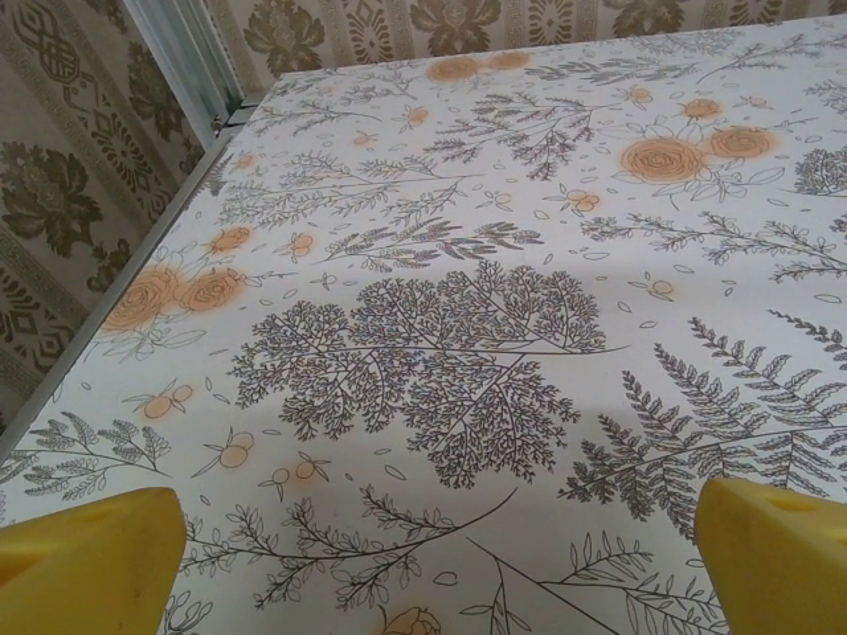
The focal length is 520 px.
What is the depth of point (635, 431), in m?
0.174
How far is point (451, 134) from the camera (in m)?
0.320
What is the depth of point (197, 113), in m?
0.439
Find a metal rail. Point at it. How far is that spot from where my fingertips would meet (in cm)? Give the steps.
Where the fingertips would meet: pixel (437, 506), depth ≈ 9.4 cm
Metal rail: pixel (199, 60), depth ≈ 42.0 cm
Forward = object depth − fingertip depth = 42.0 − 9.4 = 32.6 cm
Right of the fingertips ≈ -19.0 cm
Down from the fingertips ≈ -24.7 cm
Total distance = √(forward² + right² + down²) = √(32.6² + (-19.0)² + (-24.7)²) = 45.1 cm
